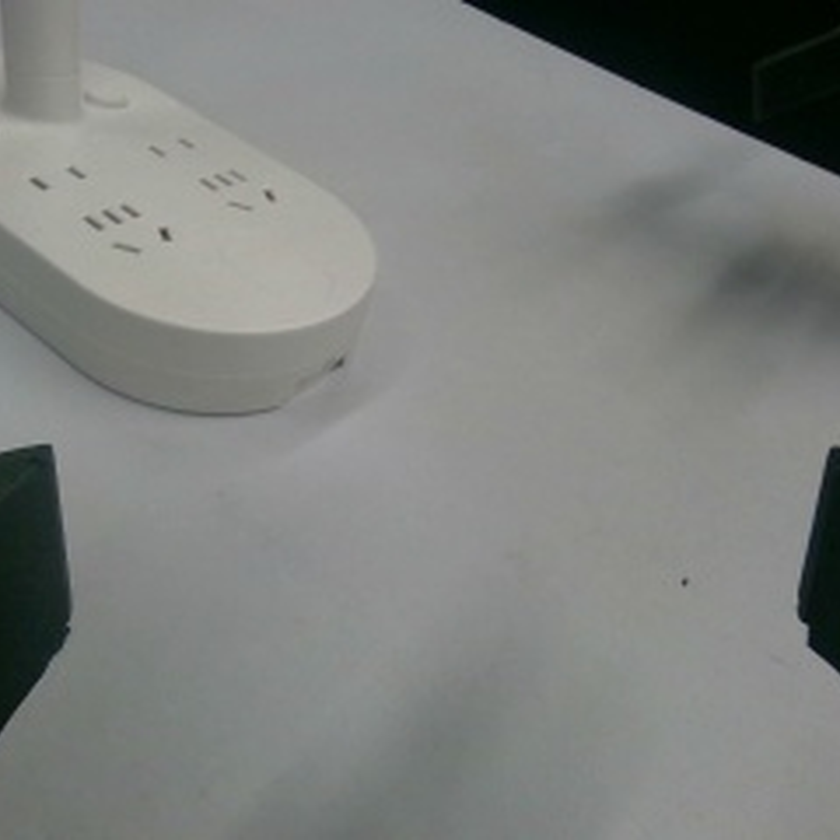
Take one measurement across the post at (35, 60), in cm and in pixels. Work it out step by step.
Physical size ≈ 2.2 cm
Opposite edges: (6, 62), (79, 59)
Apparent size = sqrt((79 - 6)^2 + (62 - 59)^2) = 73 px
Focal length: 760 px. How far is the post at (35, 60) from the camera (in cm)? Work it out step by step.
Distance from the camera = focal length * physical size / apparent size = 760 * 2.2 / 73 = 22.9 cm
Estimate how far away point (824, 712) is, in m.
0.188
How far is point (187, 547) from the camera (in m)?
0.178
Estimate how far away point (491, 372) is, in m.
0.257
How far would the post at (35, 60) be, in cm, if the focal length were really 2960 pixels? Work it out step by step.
Distance from the camera = focal length * physical size / apparent size = 2960 * 2.2 / 73 = 89.2 cm
